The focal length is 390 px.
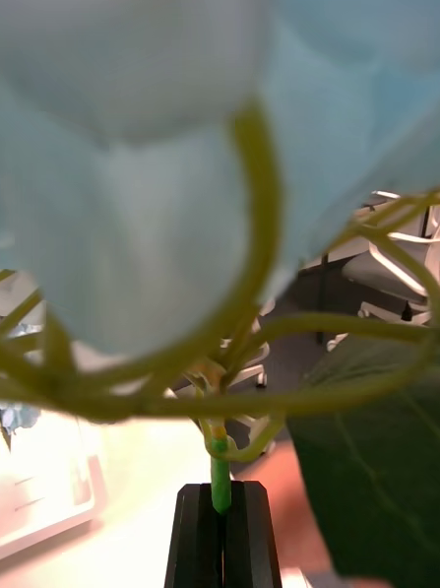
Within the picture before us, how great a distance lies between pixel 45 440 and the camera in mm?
666

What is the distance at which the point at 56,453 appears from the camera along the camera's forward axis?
0.642 meters

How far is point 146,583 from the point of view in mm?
466

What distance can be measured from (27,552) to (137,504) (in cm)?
15.4

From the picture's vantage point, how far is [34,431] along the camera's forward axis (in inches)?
27.05

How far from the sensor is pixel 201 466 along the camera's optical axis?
2.011 ft

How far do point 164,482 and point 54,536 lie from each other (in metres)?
0.167

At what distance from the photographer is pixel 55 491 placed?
0.578m

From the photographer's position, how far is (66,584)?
18.52 inches

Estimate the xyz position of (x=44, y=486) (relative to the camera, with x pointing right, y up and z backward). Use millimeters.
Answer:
(-274, -300, -589)

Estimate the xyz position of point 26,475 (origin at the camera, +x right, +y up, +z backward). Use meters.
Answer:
(-0.312, -0.292, -0.606)

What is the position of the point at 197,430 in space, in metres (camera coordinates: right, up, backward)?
(-0.040, -0.242, -0.679)

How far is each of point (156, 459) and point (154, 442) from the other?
1.44 inches

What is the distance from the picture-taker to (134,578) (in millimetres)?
471

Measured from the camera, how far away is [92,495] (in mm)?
523
